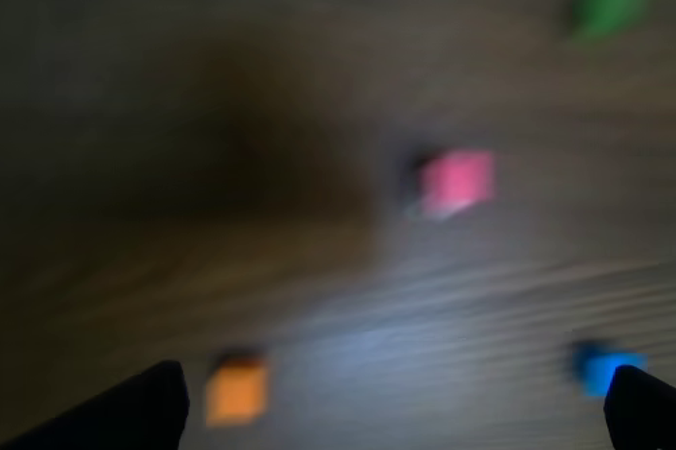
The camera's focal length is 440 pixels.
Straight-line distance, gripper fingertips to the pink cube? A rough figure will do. about 173 millimeters
